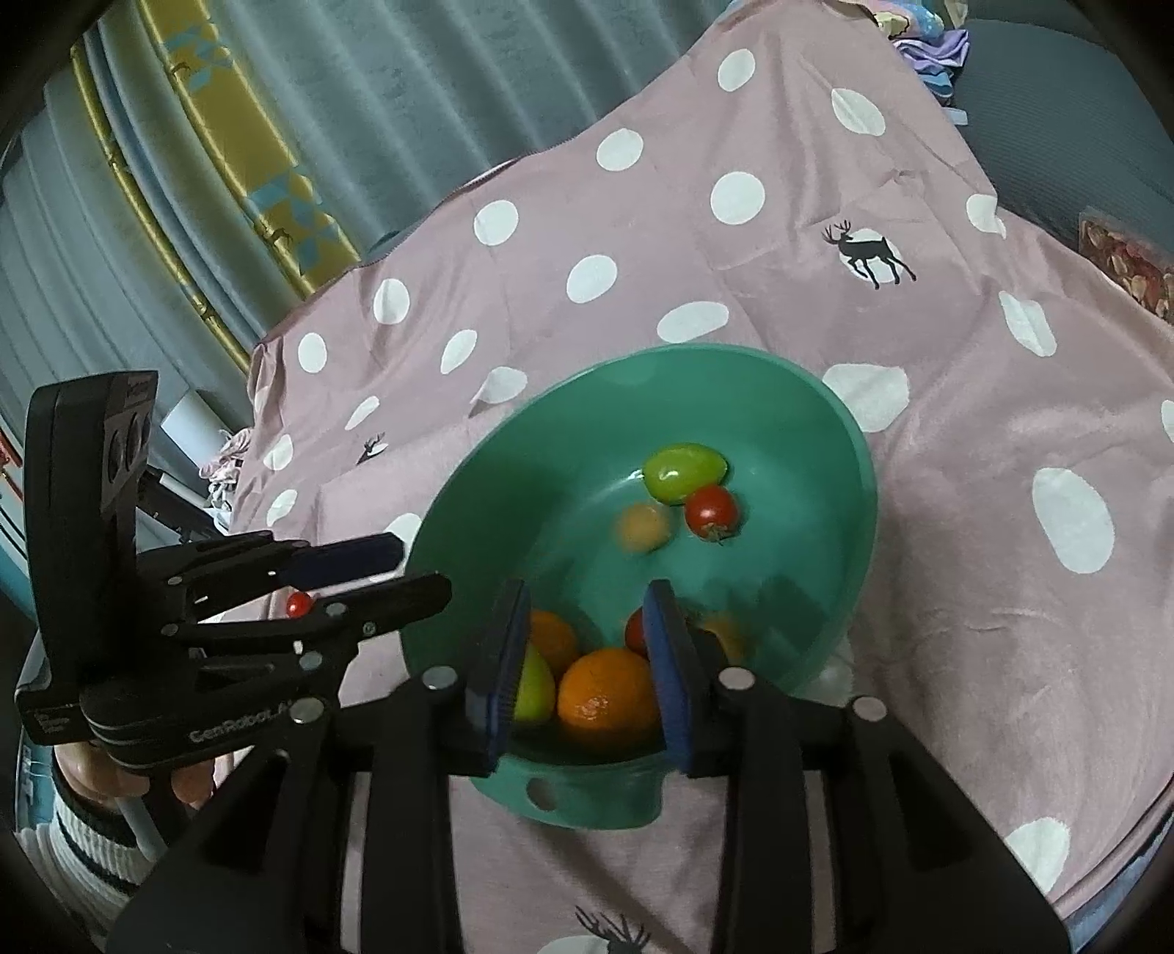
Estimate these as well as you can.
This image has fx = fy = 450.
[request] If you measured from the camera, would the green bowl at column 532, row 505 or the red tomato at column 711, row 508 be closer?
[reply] Looks like the red tomato.
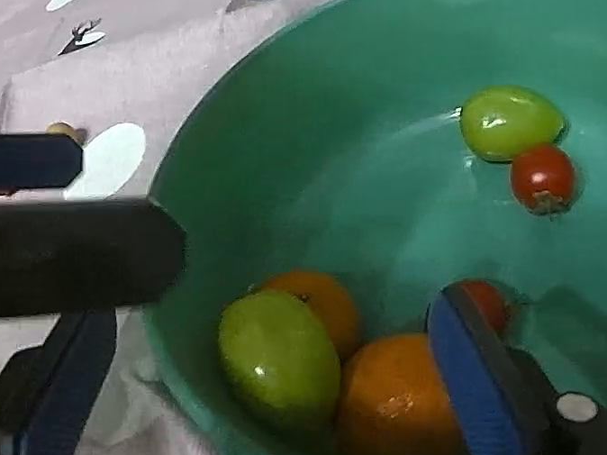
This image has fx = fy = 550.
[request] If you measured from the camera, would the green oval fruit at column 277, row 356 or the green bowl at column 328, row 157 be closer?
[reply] Looks like the green oval fruit.
